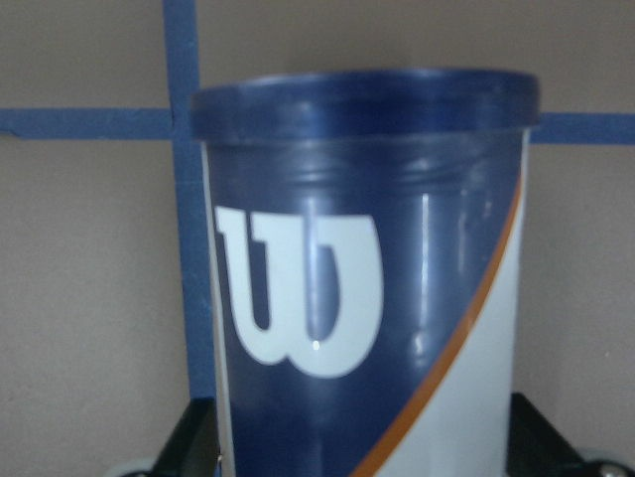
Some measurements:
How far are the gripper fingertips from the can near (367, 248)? The separation between the fingertips and the can near (367, 248) measures 3.7 inches.
